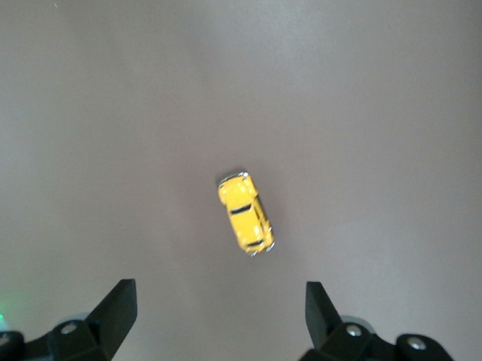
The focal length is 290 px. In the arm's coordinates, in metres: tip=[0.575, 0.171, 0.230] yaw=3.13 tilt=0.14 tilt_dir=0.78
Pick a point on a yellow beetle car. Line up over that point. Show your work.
Yellow beetle car: at (236, 189)
Going straight down, the gripper lands at: (249, 192)
Gap right in the picture: about -0.016 m
Gap up in the picture: about 0.003 m
Picture right, in the arm's axes = (cos(yaw), sin(yaw)) = (cos(3.13), sin(3.13)) = (-1.000, 0.012)
Picture up, in the arm's axes = (-sin(yaw), cos(yaw)) = (-0.012, -1.000)
Move = gap right * picture right + gap up * picture up = -0.016 * (-1.000, 0.012) + 0.003 * (-0.012, -1.000) = (0.016, -0.003) m
New position = tip + move = (0.575, 0.171) + (0.016, -0.003) = (0.591, 0.168) m
Distance to move = sqrt(0.016^2 + (-0.003)^2) = 0.016 m
Lined up to begin with (within 0.02 m)? 0.016 < 0.02, so yes
